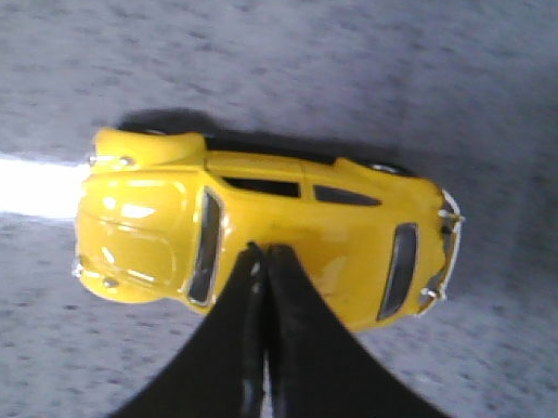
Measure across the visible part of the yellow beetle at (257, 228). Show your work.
True size ≈ 10.1 cm
Opposite edges: (78, 207), (456, 253)
Apparent size = √((456 − 78)² + (253 − 207)²) = 381 px
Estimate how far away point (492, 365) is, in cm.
17.8
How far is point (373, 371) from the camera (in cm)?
7.1
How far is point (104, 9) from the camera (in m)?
0.152
